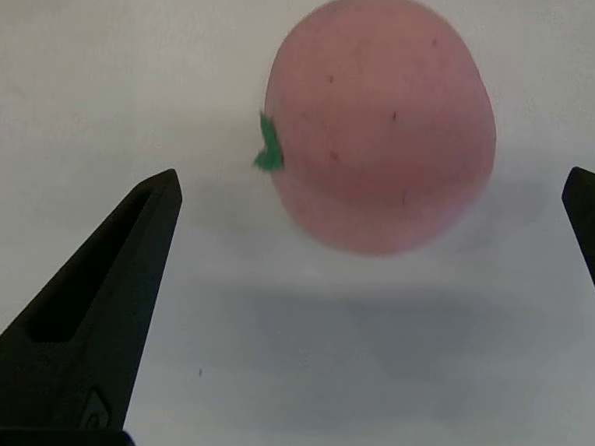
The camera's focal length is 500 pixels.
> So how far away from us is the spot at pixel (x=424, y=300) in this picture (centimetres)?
roughly 17.4 cm
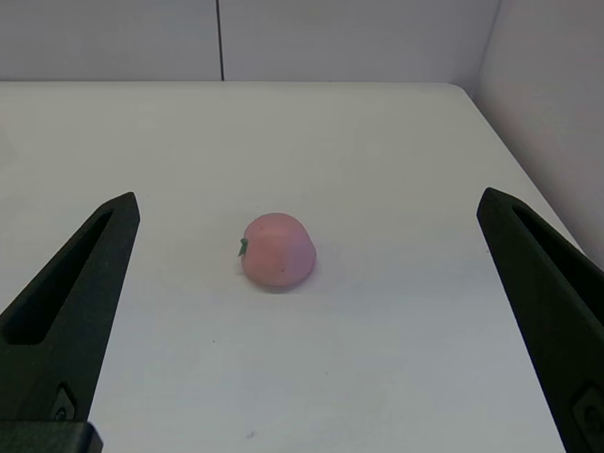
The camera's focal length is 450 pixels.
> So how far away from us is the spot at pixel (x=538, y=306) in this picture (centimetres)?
roughly 9.8 cm
